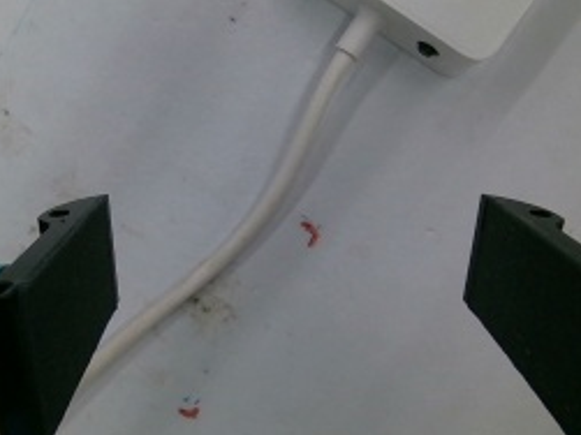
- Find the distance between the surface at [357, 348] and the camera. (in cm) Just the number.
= 21.7
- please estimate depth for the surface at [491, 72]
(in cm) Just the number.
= 20.8
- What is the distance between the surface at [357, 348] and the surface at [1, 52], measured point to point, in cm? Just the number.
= 19.8
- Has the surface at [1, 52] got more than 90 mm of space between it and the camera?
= yes
